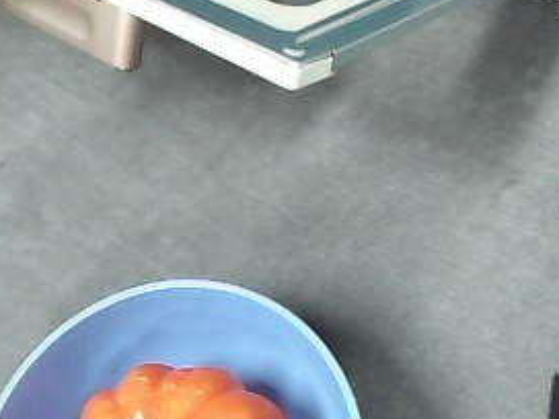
- lens-to-spot at (216, 389) distance (m): 0.31
- farthest of the spot at (383, 290) and the spot at (9, 58): spot at (9, 58)
- depth at the spot at (1, 309) (m): 0.41
- proximity winner the spot at (422, 13) vs the spot at (60, 218): spot at (422, 13)
- camera-to-spot at (342, 196) distance (m): 0.40
